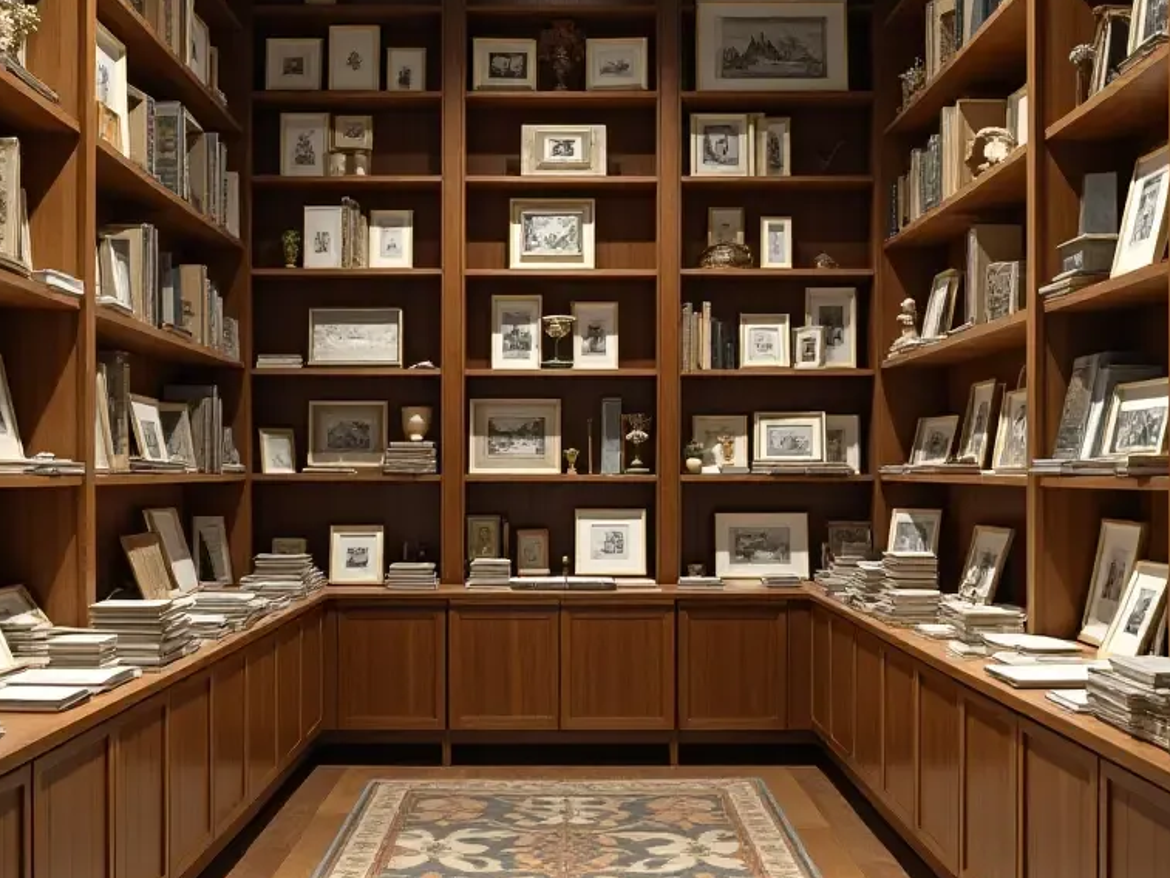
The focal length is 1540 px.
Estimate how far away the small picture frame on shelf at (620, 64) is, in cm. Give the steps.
Endpoints: (585, 64), (648, 64)
Actual size ~ 28.9 cm
Size in the image = 648 - 585 = 63 px
Distance = focal length * actual size / size in the image = 1540 * 28.9 / 63 = 706.4 cm
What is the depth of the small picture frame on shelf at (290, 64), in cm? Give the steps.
Endpoints: (265, 64), (323, 64)
Actual size ~ 26.5 cm
Size in the image = 323 - 265 = 58 px
Distance = focal length * actual size / size in the image = 1540 * 26.5 / 58 = 703.6 cm
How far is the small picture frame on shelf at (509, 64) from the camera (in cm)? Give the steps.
Endpoints: (472, 64), (537, 64)
Actual size ~ 29.8 cm
Size in the image = 537 - 472 = 65 px
Distance = focal length * actual size / size in the image = 1540 * 29.8 / 65 = 706.0 cm
